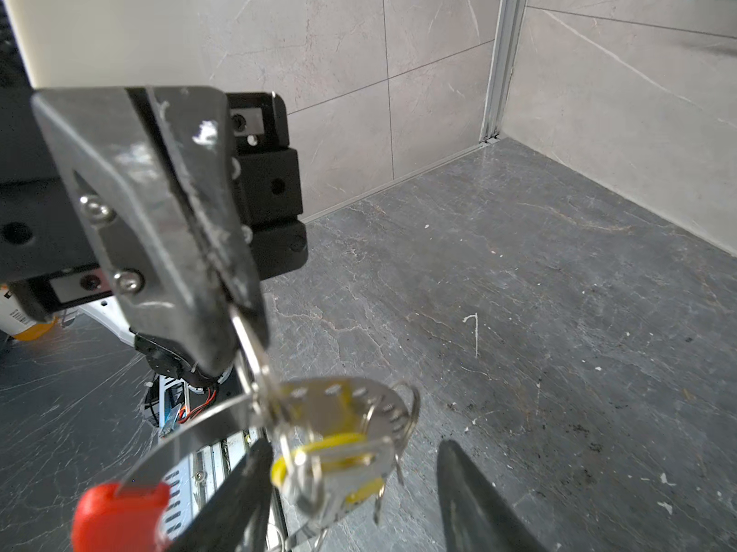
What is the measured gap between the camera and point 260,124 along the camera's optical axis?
125mm

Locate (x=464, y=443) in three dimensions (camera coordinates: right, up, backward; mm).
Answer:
(110, -183, -364)

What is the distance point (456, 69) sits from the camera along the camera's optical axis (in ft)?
2.295

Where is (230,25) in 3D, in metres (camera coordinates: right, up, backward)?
(-0.219, 0.371, -0.480)

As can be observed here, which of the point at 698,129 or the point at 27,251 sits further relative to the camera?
the point at 698,129

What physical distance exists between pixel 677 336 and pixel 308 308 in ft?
1.662

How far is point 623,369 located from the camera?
0.397 meters

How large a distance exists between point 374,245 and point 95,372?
504 mm

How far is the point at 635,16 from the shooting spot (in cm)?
50.4

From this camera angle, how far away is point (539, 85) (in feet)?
2.233

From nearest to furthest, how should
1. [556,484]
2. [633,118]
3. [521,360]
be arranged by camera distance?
[556,484], [521,360], [633,118]

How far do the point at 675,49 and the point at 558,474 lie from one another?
582mm

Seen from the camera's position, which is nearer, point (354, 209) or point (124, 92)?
point (124, 92)

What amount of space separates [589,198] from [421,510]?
576 mm

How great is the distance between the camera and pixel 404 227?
0.613 meters

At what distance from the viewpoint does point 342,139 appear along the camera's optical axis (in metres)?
0.674

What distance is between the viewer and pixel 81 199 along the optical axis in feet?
0.256
